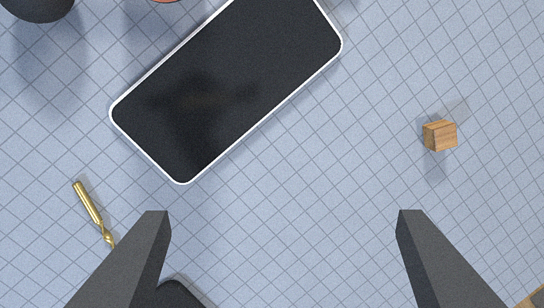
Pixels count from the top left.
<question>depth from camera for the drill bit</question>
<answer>Somewhere near 29.4cm.</answer>
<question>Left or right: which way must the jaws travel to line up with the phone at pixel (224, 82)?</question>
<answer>Confirmed: left.</answer>
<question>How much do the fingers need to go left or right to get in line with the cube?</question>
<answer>Approximately 12.2cm right.</answer>
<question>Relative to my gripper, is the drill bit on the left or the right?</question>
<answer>That's left.</answer>
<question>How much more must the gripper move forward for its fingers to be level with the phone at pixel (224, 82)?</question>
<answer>15.8cm in the pointing direction.</answer>
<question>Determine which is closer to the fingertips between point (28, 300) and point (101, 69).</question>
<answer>The nearer one: point (101, 69).</answer>
